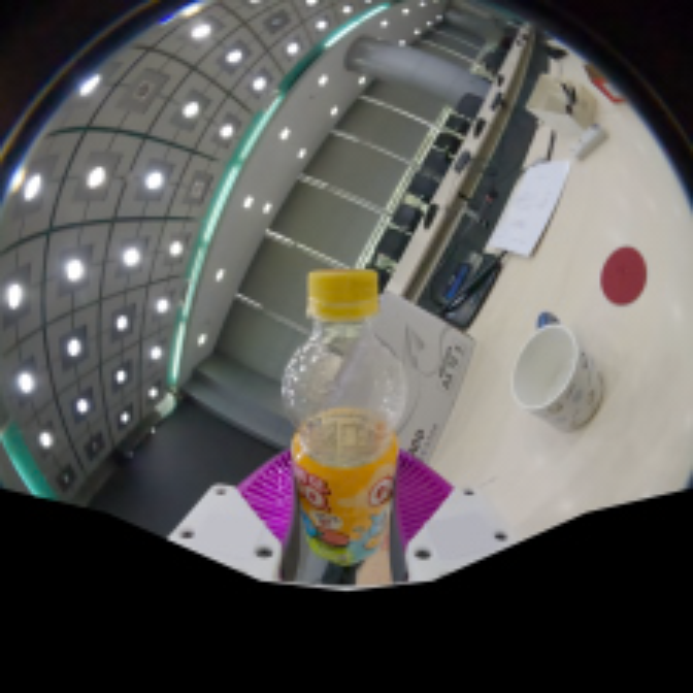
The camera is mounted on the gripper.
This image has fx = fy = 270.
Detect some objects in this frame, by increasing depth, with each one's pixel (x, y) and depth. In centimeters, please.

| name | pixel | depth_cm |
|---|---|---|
| white paper cup | [558, 382] | 25.0 |
| white paper sheet | [524, 221] | 46.0 |
| white cardboard box | [434, 354] | 49.8 |
| black office chair | [437, 162] | 404.2 |
| black office chair | [447, 143] | 414.2 |
| black office chair | [422, 187] | 420.4 |
| black office chair | [394, 242] | 430.9 |
| black office chair | [406, 218] | 444.2 |

